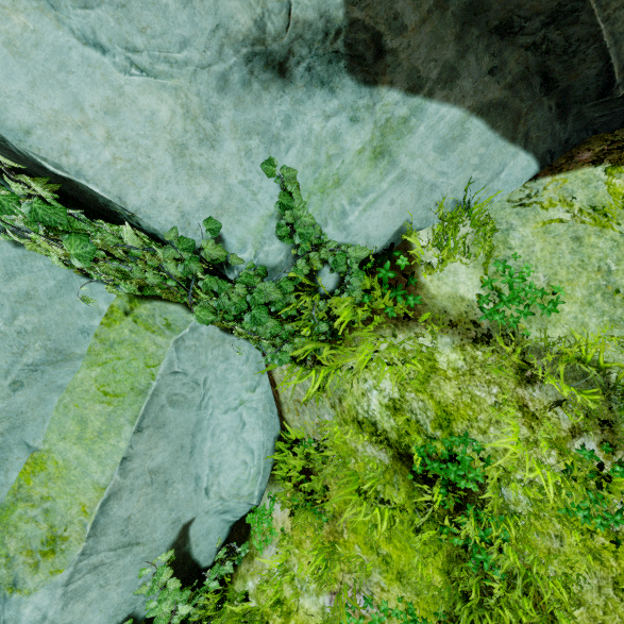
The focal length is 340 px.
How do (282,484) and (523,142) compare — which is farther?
(282,484)

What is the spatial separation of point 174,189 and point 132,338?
157 cm

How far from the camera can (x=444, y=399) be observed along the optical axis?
307 centimetres

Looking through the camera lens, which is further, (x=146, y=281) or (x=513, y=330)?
(x=513, y=330)

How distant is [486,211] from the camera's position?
285 cm

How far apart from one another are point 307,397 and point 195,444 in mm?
1637

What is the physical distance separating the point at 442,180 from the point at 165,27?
220cm

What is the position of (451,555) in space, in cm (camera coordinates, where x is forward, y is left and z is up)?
(291, -120, -209)

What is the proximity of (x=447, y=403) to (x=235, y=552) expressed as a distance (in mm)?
3085

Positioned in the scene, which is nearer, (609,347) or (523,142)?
(609,347)

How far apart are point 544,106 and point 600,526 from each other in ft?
10.6

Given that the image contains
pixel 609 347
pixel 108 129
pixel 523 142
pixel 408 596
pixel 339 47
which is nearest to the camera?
pixel 108 129

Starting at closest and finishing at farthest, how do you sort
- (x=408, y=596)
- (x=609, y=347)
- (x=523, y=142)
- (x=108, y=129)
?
(x=108, y=129) < (x=609, y=347) < (x=523, y=142) < (x=408, y=596)

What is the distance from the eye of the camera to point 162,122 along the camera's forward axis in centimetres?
219

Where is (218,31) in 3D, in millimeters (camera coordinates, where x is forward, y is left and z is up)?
(2019, 552, 1656)

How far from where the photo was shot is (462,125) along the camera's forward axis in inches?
101

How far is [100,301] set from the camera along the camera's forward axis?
3286 millimetres

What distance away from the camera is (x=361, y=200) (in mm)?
2793

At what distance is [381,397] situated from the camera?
3239 mm

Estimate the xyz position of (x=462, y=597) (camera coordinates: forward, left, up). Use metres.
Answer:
(2.80, -1.25, -2.37)

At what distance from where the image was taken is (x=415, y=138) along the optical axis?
8.50 ft

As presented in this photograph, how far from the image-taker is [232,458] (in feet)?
12.9

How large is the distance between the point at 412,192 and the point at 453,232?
47 centimetres
